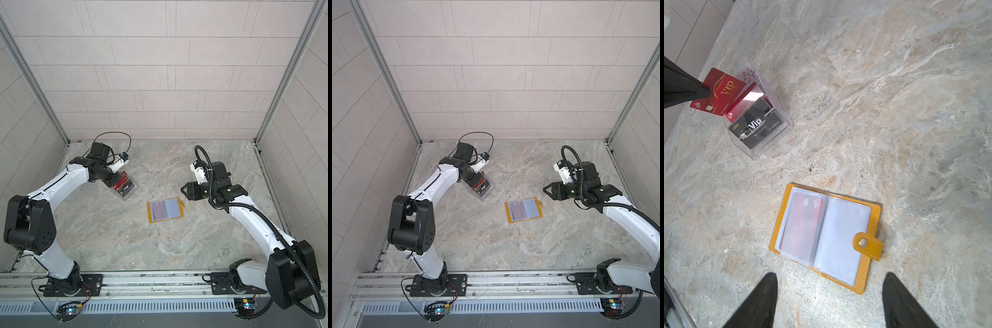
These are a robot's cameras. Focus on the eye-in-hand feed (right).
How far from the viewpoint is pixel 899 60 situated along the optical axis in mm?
304

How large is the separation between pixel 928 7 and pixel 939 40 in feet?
0.216

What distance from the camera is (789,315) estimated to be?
260 mm

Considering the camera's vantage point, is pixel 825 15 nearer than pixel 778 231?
No

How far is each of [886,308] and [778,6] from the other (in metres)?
0.625

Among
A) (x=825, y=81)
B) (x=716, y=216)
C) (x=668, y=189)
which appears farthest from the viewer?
(x=668, y=189)

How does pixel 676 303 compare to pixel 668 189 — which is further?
pixel 668 189

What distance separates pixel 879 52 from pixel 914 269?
0.305 m

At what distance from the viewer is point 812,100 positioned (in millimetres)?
359

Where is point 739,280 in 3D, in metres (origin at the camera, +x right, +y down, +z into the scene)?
(-0.150, 0.185, 0.314)

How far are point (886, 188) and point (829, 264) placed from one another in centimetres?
12.0

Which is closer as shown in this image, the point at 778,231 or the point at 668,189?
the point at 778,231

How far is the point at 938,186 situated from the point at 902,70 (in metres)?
0.171

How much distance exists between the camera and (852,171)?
283mm

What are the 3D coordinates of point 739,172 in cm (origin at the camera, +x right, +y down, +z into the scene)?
(-18.4, 1.8, 39.2)

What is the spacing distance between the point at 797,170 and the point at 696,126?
368 millimetres

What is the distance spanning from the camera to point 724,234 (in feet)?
1.177

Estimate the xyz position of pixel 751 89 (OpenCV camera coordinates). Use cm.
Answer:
(-13.8, -12.5, 35.1)

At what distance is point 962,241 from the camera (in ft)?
0.665

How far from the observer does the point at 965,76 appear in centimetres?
25.3

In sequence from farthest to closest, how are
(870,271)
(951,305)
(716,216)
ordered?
(716,216), (870,271), (951,305)

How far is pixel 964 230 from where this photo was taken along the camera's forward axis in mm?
205

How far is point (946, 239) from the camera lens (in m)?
0.210
